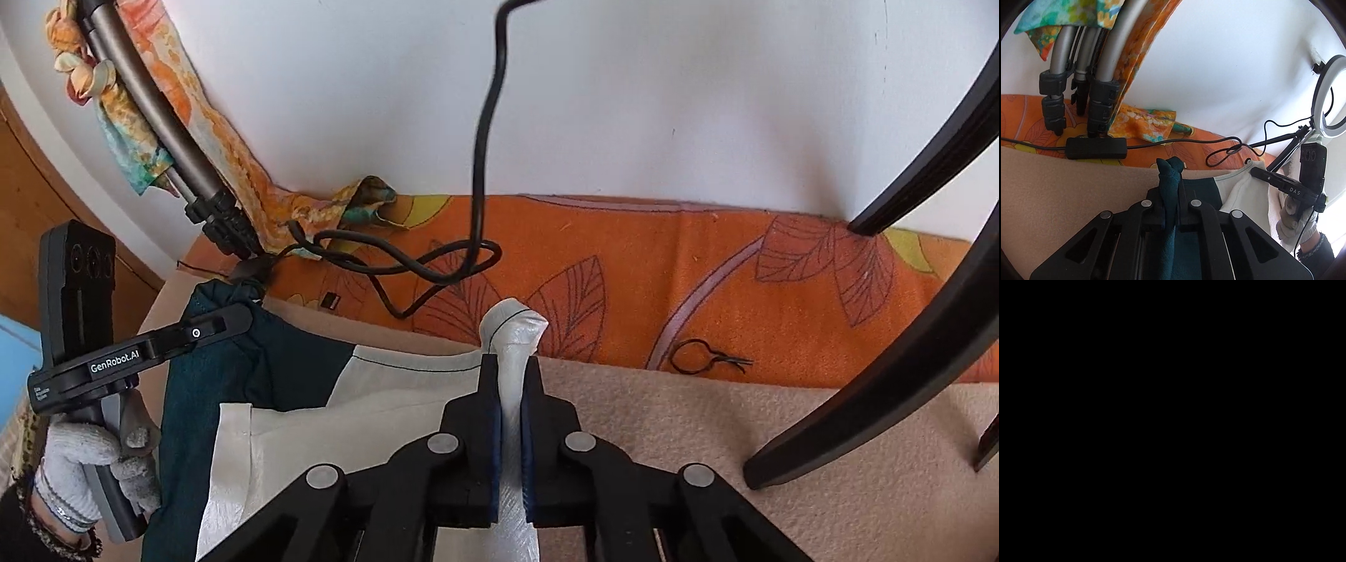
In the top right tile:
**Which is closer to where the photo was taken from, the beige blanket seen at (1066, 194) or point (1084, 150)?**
The beige blanket seen at (1066, 194)

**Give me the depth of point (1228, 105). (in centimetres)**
23.7 centimetres

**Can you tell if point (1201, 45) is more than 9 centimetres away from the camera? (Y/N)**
Y

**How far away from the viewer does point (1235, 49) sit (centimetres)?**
13.9 centimetres

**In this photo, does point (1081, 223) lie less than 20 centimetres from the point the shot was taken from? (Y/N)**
Y

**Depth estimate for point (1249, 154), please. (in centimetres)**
34.5 centimetres

